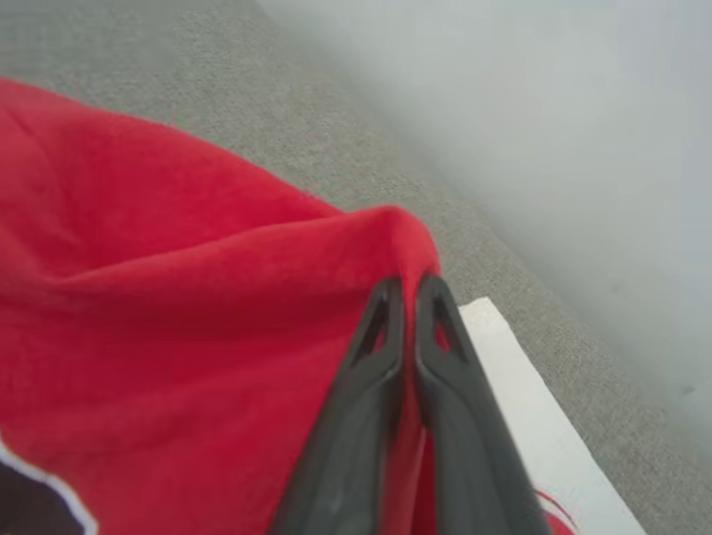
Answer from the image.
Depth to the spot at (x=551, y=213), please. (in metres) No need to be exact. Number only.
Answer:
0.31
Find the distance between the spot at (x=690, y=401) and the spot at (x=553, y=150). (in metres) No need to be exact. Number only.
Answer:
0.19
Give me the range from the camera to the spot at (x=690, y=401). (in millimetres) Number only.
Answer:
275
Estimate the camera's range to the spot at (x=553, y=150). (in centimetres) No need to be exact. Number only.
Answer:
32
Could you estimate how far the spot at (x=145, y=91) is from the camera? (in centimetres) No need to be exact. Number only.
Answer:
19
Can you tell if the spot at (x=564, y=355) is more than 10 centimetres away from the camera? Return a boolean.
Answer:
True
